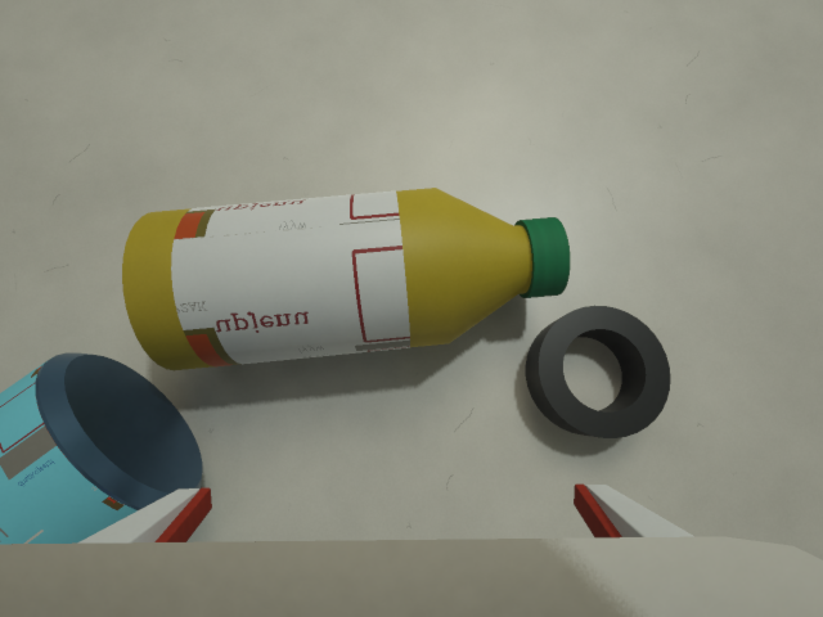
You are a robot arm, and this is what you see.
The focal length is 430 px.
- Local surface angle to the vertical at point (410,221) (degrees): 77
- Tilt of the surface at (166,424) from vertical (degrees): 0
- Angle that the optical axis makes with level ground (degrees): 77
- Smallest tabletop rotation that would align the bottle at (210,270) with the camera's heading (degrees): 82
